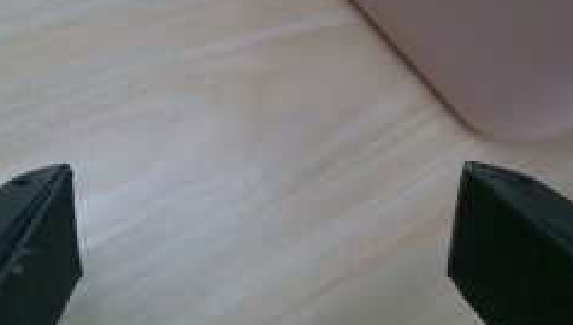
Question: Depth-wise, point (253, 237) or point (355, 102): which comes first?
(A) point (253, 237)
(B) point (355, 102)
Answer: A

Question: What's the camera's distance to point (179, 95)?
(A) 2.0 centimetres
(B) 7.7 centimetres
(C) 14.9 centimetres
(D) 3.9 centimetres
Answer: C

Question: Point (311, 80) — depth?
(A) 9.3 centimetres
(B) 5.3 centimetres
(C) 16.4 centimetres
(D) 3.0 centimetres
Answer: C

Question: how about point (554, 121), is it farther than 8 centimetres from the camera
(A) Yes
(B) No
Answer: A

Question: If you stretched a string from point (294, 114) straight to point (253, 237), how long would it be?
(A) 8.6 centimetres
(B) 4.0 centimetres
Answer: B

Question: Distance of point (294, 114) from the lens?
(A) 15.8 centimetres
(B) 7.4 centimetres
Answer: A

